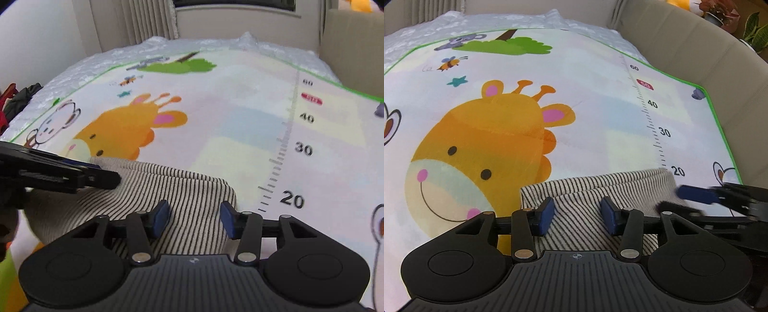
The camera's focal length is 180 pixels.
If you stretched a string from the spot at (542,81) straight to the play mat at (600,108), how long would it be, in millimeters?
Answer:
Best guess: 122 mm.
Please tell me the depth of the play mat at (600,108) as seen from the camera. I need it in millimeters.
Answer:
Roughly 321 mm.
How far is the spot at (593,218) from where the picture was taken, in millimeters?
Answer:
Estimated at 145 mm.
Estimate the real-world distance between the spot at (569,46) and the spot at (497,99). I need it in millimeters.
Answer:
Best guess: 333 mm.
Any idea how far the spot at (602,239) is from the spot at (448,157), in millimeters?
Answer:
It comes to 201 mm.
